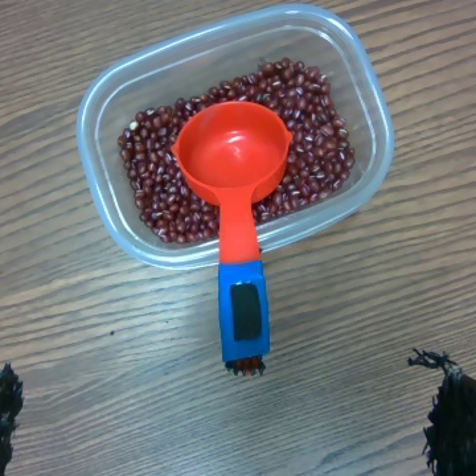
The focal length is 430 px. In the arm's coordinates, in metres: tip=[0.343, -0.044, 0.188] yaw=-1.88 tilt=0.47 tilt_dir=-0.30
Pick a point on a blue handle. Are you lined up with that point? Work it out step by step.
Blue handle: at (243, 303)
Where the gripper would land: (231, 320)
Gap right in the image ≈ 0.005 m
Gap up in the image ≈ 0.007 m
Image right, in the arm's axes = (cos(yaw), sin(yaw)) = (cos(-1.88), sin(-1.88)) = (-0.304, -0.953)
Image up, in the arm's axes = (-sin(yaw), cos(yaw)) = (0.953, -0.304)
Move = gap right · image right + gap up · image up = 0.005 · (-0.304, -0.953) + 0.007 · (0.953, -0.304) = (0.005, -0.007) m
Goal = tip + move = (0.343, -0.044) + (0.005, -0.007) = (0.348, -0.051) m
Distance to move = √(0.005² + (-0.007)²) = 0.009 m
Lined up (within 0.02 m)? 0.009 < 0.02, so yes
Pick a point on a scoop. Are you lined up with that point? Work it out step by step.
Scoop: at (229, 150)
Where the gripper would land: (231, 320)
Gap right in the image ≈ -0.003 m
Gap up in the image ≈ 0.094 m
Image right, in the arm's axes = (cos(yaw), sin(yaw)) = (cos(-1.88), sin(-1.88)) = (-0.304, -0.953)
Image up, in the arm's axes = (-sin(yaw), cos(yaw)) = (0.953, -0.304)
Move = gap right · image right + gap up · image up = -0.003 · (-0.304, -0.953) + 0.094 · (0.953, -0.304) = (0.090, -0.026) m
Goal = tip + move = (0.343, -0.044) + (0.090, -0.026) = (0.433, -0.070) m
Distance to move = √(0.090² + (-0.026)²) = 0.094 m
Lined up (within 0.02 m)? 0.094 ≥ 0.02, so no
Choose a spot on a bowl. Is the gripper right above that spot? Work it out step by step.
Bowl: at (300, 32)
Where the gripper would land: (231, 320)
Gap right in the image ≈ 0.035 m
Gap up in the image ≈ 0.152 m
Image right, in the arm's axes = (cos(yaw), sin(yaw)) = (cos(-1.88), sin(-1.88)) = (-0.304, -0.953)
Image up, in the arm's axes = (-sin(yaw), cos(yaw)) = (0.953, -0.304)
Move = gap right · image right + gap up · image up = 0.035 · (-0.304, -0.953) + 0.152 · (0.953, -0.304) = (0.134, -0.080) m
Goal = tip + move = (0.343, -0.044) + (0.134, -0.080) = (0.477, -0.124) m
Distance to move = √(0.134² + (-0.080)²) = 0.156 m
Lined up (within 0.02 m)? 0.156 ≥ 0.02, so no
